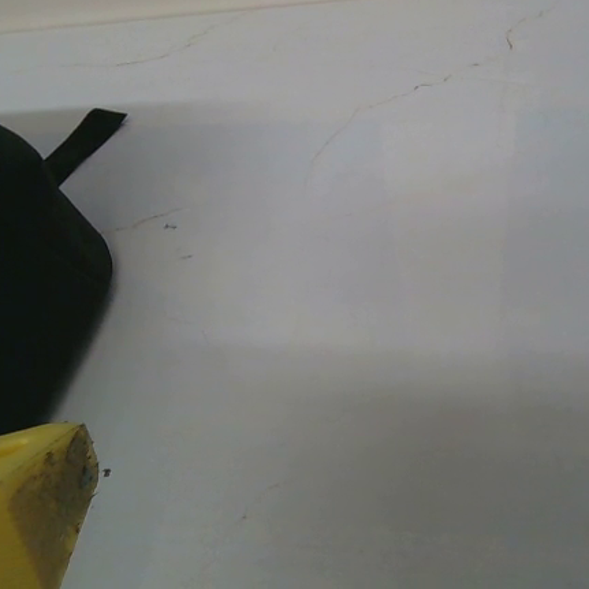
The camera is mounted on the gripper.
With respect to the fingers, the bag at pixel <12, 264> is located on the left.
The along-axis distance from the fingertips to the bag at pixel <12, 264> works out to 9 cm.
